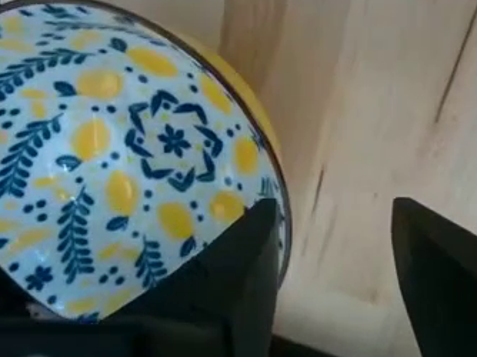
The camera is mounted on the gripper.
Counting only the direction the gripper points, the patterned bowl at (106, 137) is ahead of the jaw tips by 0.074 metres.
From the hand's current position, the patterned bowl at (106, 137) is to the left.
